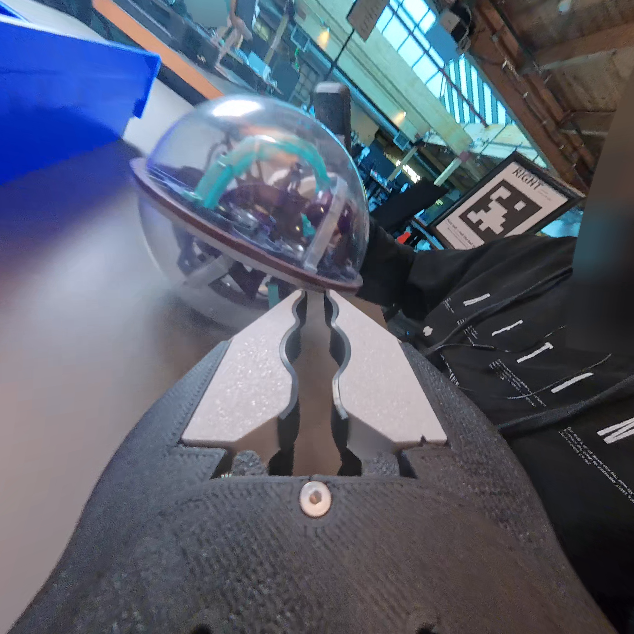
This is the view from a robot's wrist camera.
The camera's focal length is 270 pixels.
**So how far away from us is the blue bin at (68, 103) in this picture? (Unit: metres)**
It's 0.199 m away.

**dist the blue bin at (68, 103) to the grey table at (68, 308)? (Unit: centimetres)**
Around 16.6 cm, point to point.

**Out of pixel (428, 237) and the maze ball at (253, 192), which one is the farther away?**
Pixel (428, 237), by depth.

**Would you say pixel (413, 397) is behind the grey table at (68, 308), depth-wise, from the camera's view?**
no

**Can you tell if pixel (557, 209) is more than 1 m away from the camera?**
no

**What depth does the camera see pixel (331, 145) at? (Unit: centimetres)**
I'd say 16.0 cm.

